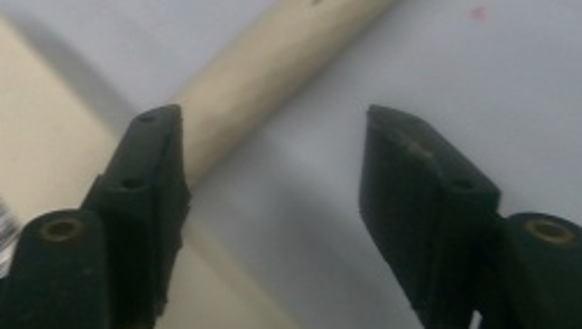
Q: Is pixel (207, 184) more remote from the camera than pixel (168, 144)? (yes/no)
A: Yes
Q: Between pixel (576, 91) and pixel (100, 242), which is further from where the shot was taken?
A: pixel (576, 91)
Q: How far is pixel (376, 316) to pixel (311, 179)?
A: About 0.038 meters, straight-line.
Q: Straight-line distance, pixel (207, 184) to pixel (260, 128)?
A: Looks like 0.022 meters.
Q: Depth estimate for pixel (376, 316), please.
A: Roughly 0.132 meters.
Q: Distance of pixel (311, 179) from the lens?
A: It's about 0.139 meters away.
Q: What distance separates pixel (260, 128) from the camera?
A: Depth: 0.142 meters.
